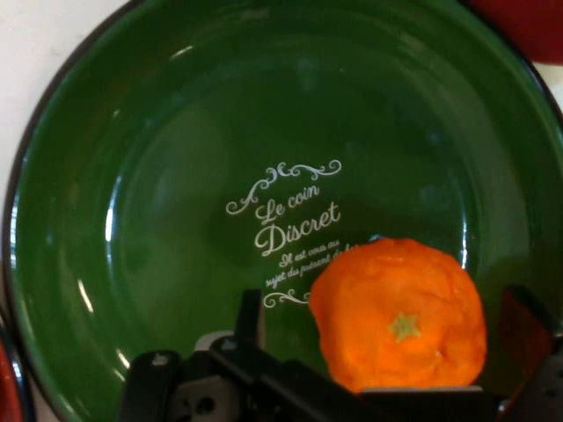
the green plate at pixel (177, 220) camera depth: 24 centimetres.
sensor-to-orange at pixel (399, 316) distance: 18 centimetres.
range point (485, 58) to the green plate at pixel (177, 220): 14 centimetres.
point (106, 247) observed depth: 23 centimetres.
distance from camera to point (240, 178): 24 centimetres.
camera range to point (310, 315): 23 centimetres.
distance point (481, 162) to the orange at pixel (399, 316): 8 centimetres.
